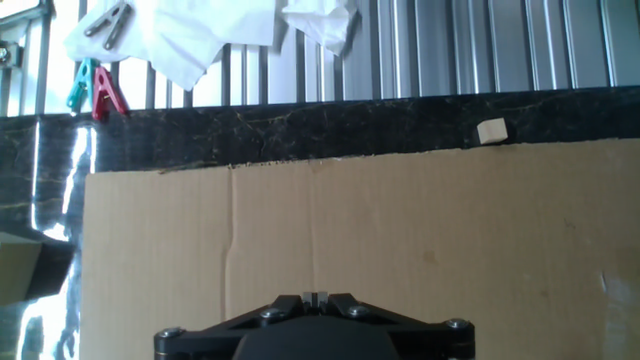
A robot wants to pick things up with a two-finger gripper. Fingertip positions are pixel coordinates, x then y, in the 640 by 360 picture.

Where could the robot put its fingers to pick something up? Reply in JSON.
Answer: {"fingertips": [[470, 136], [511, 130]]}

